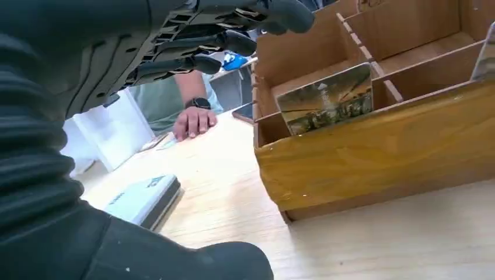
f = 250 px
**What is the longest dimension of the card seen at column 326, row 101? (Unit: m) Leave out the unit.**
0.053

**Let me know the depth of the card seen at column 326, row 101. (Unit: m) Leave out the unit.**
0.147

